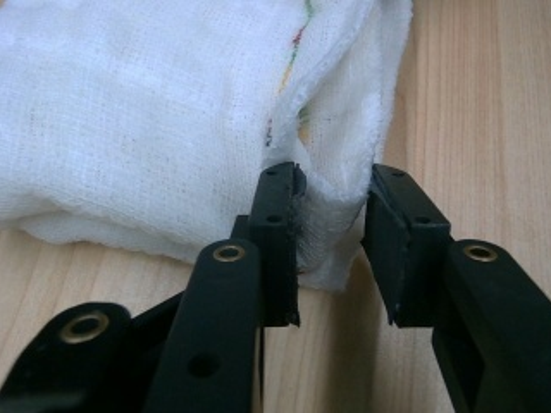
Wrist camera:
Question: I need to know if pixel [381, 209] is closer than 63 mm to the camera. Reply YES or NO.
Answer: NO

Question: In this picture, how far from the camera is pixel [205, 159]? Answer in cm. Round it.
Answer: 11 cm

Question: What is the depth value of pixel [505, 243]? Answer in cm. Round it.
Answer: 11 cm

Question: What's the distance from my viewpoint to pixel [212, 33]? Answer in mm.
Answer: 125 mm

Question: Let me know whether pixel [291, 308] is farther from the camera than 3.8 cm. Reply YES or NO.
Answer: YES

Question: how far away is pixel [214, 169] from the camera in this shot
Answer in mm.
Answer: 109 mm

